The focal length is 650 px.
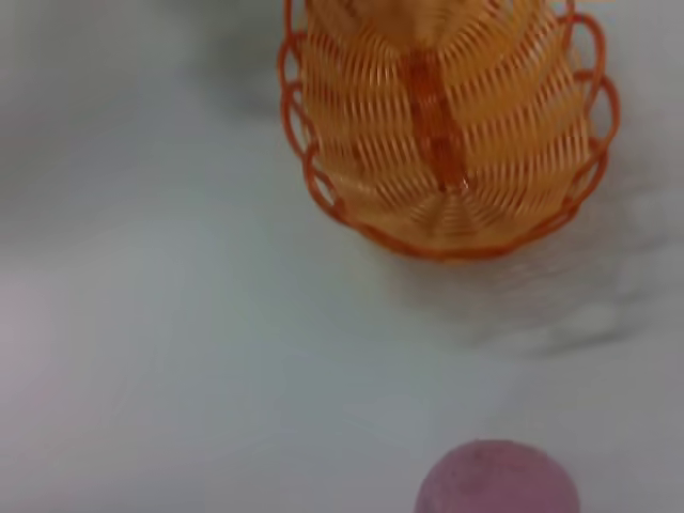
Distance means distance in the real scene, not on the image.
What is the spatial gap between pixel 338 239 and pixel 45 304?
0.437ft

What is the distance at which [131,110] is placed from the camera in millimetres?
331

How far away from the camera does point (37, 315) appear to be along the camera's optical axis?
0.288 meters

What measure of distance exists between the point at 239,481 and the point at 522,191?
0.519ft

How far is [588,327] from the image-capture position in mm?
251

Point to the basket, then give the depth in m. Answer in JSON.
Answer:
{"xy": [444, 127], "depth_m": 0.289}

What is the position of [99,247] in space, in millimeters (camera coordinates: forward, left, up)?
(299, 114, 5)

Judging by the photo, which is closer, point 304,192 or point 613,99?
point 613,99

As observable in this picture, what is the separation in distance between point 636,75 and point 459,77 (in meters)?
0.081

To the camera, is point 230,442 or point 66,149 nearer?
point 230,442

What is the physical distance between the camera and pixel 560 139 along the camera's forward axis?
25.9 centimetres

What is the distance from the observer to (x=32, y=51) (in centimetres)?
35.8

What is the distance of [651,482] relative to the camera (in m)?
0.225

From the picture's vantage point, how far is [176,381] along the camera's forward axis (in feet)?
0.873

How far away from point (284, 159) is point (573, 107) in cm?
12.9

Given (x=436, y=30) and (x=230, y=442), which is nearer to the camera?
(x=230, y=442)

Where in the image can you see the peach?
(496, 483)

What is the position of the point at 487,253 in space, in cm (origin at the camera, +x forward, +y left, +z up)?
(22.7, -4.9, 0.1)

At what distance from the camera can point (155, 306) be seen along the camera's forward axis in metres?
0.283
